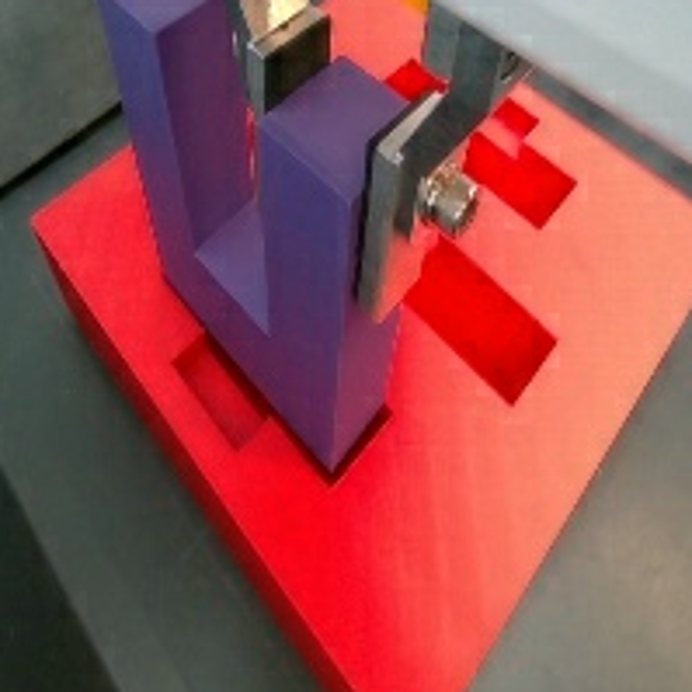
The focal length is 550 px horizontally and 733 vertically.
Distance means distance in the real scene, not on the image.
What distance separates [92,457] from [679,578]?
264 mm

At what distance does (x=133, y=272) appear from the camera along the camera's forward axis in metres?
0.23

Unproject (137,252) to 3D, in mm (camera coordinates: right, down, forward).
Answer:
(-92, -31, 234)

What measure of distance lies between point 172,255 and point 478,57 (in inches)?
5.89

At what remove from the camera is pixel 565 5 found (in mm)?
64

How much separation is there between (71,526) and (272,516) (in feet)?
0.35

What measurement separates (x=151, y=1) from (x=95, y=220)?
107mm

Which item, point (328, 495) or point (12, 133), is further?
point (12, 133)

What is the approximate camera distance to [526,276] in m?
0.24

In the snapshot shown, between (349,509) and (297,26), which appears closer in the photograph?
(297,26)

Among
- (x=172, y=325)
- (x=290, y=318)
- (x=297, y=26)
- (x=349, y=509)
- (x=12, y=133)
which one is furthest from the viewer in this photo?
(x=12, y=133)

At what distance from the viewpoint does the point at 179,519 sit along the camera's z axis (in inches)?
9.34

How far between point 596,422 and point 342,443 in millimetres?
97

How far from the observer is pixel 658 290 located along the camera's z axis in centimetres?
24.2

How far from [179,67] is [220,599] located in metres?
0.16

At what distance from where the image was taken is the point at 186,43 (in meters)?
0.16

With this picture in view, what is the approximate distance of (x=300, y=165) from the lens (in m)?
0.13

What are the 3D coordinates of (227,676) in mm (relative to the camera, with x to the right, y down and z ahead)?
(-47, 98, 212)

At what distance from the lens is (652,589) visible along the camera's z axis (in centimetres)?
24.0

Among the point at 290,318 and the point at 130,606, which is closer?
the point at 290,318

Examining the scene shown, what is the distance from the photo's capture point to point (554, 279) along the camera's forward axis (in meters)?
0.24

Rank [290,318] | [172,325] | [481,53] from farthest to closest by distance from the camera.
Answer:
1. [172,325]
2. [290,318]
3. [481,53]

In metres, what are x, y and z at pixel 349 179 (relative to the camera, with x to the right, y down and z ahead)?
(0.001, -0.028, 0.124)
